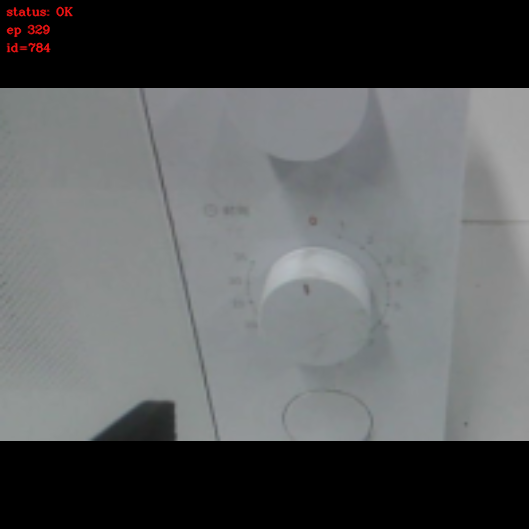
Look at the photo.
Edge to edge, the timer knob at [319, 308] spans 4 centimetres.
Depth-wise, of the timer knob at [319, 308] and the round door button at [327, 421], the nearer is the timer knob.
